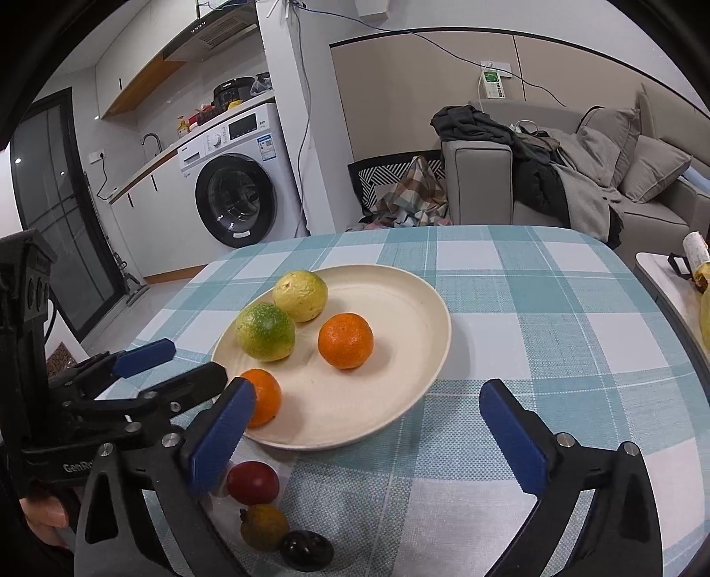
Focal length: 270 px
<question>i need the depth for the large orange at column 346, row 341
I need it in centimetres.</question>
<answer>approximately 18.1 cm</answer>
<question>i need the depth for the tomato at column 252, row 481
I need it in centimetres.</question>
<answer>approximately 11.6 cm</answer>
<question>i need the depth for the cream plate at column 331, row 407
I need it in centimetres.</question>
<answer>approximately 17.5 cm</answer>
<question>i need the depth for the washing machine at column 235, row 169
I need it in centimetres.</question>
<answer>approximately 98.4 cm</answer>
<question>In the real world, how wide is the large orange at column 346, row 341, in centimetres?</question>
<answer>approximately 3.9 cm</answer>
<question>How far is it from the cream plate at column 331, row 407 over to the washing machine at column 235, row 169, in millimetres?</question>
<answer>approximately 1191 mm</answer>
